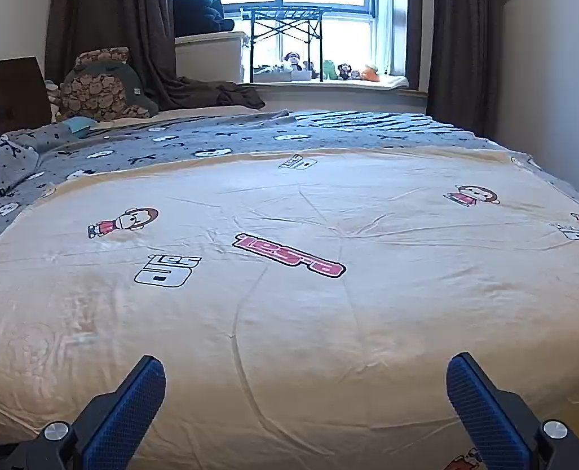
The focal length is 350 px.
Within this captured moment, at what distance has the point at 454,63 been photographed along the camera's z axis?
159.8 centimetres

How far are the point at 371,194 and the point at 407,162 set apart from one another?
9.57 inches

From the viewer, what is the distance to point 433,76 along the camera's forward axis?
169.8cm

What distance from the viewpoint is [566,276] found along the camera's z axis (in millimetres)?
322

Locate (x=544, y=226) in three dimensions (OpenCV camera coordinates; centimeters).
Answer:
(40.5, -2.2, 44.7)

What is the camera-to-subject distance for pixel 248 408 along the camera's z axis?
0.237 m

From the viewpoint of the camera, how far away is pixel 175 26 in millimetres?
1583

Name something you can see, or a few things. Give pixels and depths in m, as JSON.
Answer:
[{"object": "beige quilt", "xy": [308, 304], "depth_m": 0.312}]

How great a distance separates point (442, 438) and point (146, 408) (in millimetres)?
262

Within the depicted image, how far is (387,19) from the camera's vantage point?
77.99 inches

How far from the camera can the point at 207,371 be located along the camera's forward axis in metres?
0.252

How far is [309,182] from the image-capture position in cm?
61.5

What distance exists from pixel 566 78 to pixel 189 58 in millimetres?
1957

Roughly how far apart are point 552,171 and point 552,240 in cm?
139.2

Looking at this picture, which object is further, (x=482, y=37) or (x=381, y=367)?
(x=482, y=37)

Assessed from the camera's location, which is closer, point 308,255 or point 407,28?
point 308,255

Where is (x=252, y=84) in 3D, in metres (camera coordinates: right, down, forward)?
(-0.207, -0.828, 1.774)

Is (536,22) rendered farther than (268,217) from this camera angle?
Yes
